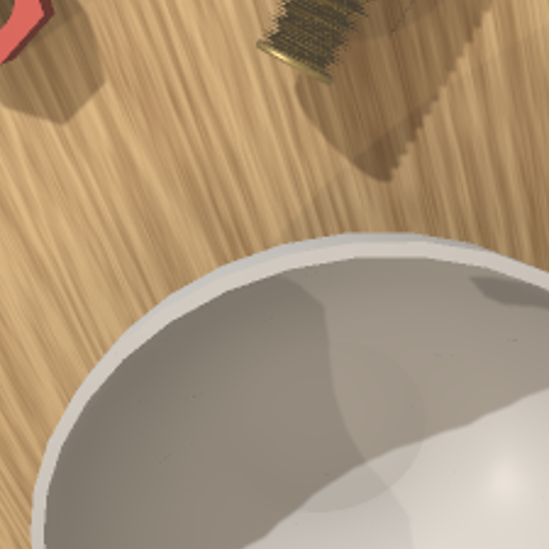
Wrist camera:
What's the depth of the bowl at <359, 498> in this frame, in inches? roughly 8.9 in
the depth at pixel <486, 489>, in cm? roughly 21.7 cm
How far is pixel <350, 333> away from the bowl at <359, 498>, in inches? roughly 2.3 in
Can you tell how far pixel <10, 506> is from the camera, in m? roughly 0.220 m
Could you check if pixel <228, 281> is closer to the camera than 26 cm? yep
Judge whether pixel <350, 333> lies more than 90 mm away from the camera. yep
